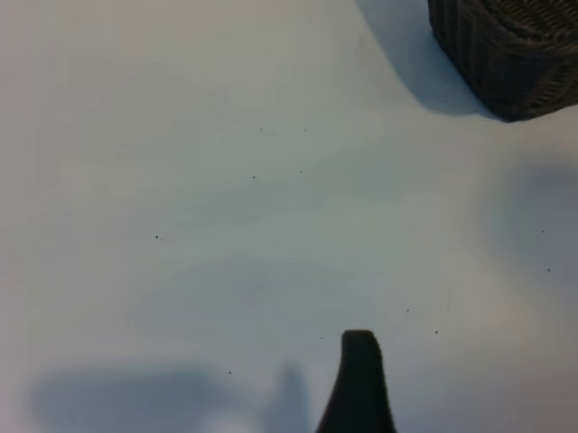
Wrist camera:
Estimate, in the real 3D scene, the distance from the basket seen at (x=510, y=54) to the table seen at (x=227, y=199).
24.0 cm or so.
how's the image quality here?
a bit soft and grainy
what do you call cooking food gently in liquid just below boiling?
simmering
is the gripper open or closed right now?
can't tell from this view
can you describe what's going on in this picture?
a pale, mostly empty surface with small dark specks scattered over it. part of a dark woven basket shows in the top right corner, and a dark finger-like shape, probably part of the gripper, pokes in from the bottom. soft shadows fall across the surface.
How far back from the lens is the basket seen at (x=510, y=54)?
Depth: 35.0 cm.
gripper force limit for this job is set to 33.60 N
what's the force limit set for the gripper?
the gripper force limit is 33.60 N.
